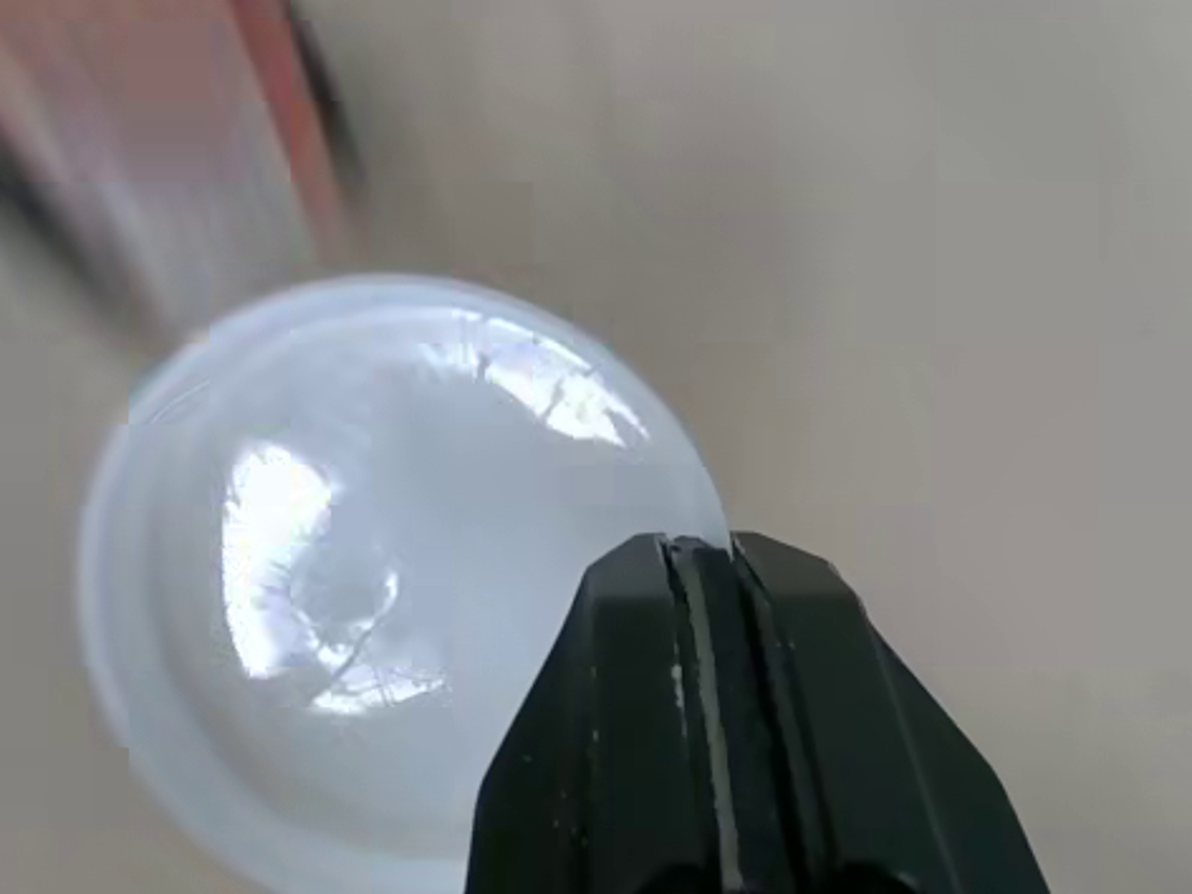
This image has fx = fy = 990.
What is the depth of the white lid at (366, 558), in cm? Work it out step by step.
Physical span ≈ 6.8 cm
Endpoints: (179, 822), (542, 312)
Span in pixels = √((542 − 179)² + (822 − 312)²) = 626 px
Depth = focal length × physical span / span in pixels = 990 × 6.8 / 626 = 10.8 cm
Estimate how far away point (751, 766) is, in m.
0.063
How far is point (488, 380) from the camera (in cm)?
11.3
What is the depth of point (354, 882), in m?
0.103
